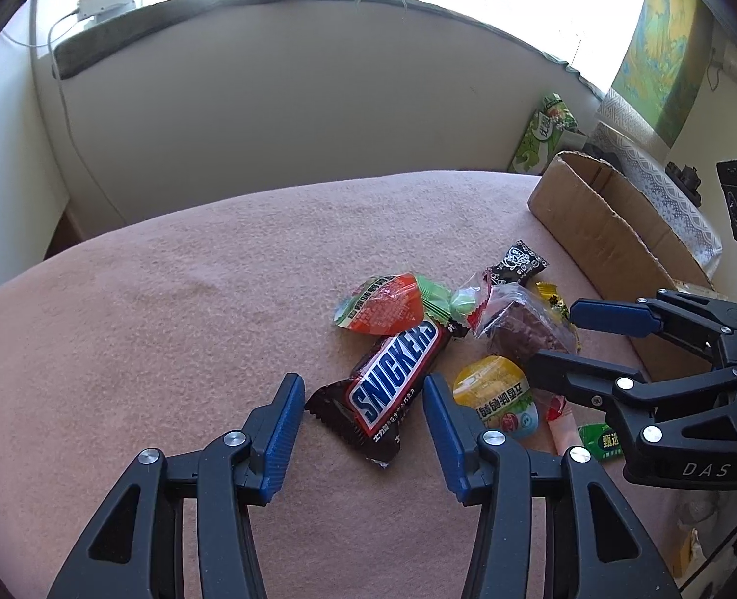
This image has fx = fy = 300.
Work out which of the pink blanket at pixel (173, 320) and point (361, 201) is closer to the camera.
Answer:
In this photo, of the pink blanket at pixel (173, 320) and point (361, 201), the one closer to the camera is the pink blanket at pixel (173, 320).
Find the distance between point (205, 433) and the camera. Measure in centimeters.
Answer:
The estimated depth of point (205, 433) from the camera is 10.4 centimeters.
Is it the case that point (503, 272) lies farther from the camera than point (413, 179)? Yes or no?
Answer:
no
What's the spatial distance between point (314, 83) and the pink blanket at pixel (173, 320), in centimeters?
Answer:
The distance from point (314, 83) to the pink blanket at pixel (173, 320) is 51.2 centimeters.
